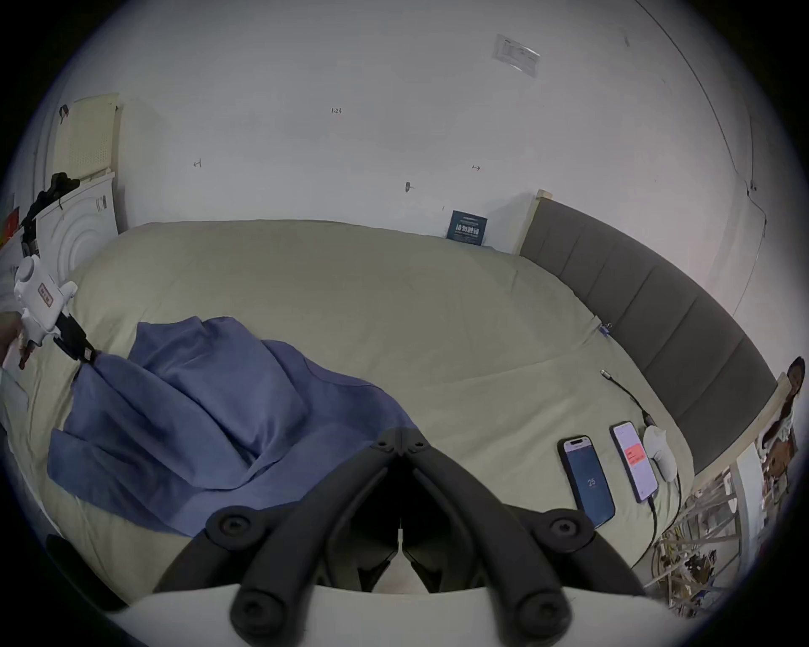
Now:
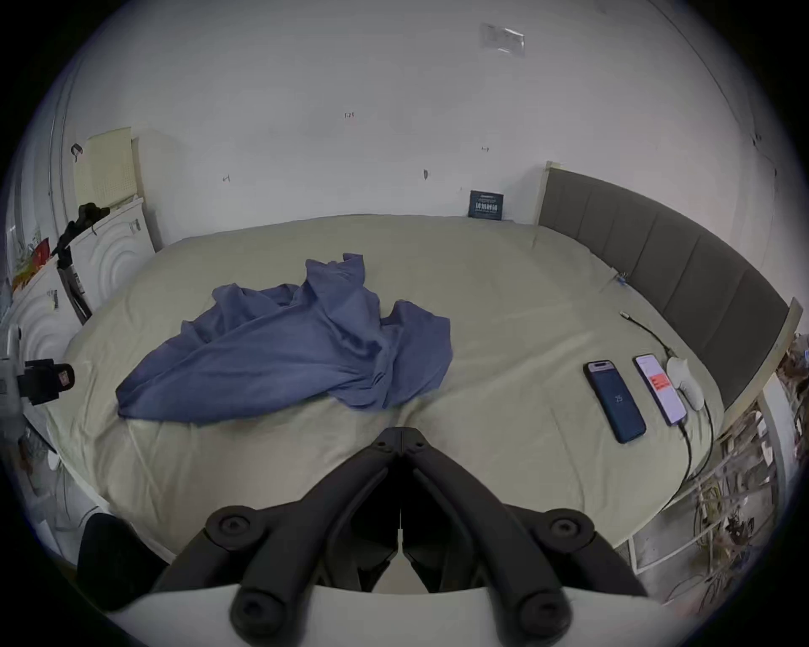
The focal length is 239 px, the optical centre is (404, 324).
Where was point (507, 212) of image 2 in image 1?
[488, 238]
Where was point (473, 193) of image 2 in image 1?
[455, 214]
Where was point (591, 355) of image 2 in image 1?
[567, 430]
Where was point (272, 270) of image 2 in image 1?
[217, 283]
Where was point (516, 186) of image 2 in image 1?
[502, 211]
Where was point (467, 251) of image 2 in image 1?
[442, 283]
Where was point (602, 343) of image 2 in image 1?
[580, 414]
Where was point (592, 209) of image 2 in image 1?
[581, 249]
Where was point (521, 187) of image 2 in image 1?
[507, 212]
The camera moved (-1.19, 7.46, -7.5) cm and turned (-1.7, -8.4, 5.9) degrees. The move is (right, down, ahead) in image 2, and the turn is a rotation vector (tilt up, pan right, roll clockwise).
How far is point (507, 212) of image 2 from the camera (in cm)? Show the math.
Match in image 1: (488, 238)
Lens distortion: too large to triangulate
Depth: about 107.3 cm
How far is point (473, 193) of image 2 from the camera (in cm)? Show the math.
Match in image 1: (455, 214)
Lens distortion: too large to triangulate
Depth: about 101.6 cm
